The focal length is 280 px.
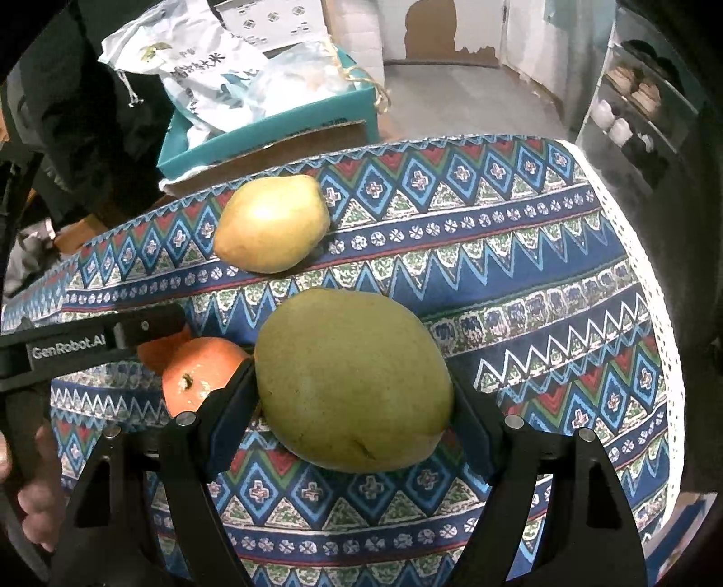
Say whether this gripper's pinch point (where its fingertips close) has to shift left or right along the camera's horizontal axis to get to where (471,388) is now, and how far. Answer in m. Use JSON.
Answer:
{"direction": "right", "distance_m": 0.042}

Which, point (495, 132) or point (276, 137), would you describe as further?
point (495, 132)

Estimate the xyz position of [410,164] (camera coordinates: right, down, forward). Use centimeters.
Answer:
(4.9, -10.3, 20.4)

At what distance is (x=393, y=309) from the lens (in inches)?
3.86

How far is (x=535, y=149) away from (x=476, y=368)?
0.20 metres

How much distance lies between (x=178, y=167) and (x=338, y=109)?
0.25 meters

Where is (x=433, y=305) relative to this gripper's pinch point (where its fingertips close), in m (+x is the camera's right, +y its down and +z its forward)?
(0.054, -0.028, 0.049)

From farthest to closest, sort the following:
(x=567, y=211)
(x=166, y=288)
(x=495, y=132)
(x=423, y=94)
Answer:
1. (x=423, y=94)
2. (x=495, y=132)
3. (x=166, y=288)
4. (x=567, y=211)

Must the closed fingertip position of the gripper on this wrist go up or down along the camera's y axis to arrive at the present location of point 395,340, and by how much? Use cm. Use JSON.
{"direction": "up", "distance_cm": 2.1}

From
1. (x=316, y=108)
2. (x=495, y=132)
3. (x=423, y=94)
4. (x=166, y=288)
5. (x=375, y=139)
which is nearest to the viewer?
(x=166, y=288)

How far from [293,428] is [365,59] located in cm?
108.0

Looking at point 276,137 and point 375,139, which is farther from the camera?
point 375,139

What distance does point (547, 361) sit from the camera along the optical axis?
5.71 inches

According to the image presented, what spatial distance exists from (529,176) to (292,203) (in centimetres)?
19.8

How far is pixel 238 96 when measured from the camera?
339 mm

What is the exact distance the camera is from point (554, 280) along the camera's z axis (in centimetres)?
16.4

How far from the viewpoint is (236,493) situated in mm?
140

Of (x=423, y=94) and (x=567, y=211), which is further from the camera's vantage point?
(x=423, y=94)

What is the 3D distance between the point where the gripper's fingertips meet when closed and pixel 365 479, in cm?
7.7

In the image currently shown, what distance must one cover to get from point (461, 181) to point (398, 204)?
57mm

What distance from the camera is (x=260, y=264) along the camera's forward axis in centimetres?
16.8

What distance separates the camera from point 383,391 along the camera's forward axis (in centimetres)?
8.0

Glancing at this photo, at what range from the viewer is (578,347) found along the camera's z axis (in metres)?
0.14

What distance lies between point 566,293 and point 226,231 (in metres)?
0.24

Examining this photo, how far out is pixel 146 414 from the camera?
16.6 centimetres

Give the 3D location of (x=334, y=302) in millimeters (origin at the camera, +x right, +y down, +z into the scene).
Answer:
(-5, 4, 100)

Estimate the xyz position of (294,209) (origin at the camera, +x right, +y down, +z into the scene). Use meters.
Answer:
(-0.032, -0.048, 0.155)
